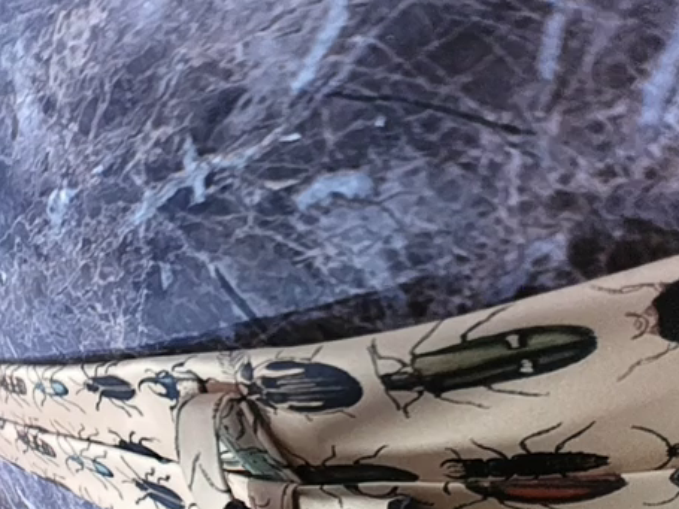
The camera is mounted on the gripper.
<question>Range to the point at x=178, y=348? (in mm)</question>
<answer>The camera is 116 mm from the point at x=178, y=348.</answer>
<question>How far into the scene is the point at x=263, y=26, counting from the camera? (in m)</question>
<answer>About 0.085 m.</answer>
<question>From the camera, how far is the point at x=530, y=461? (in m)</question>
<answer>0.073 m.</answer>
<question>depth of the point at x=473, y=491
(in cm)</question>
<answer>The camera is 8.0 cm from the point at x=473, y=491.</answer>
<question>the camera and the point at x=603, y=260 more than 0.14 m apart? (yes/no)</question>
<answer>No.</answer>
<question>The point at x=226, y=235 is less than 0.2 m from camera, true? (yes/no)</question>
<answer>Yes.</answer>
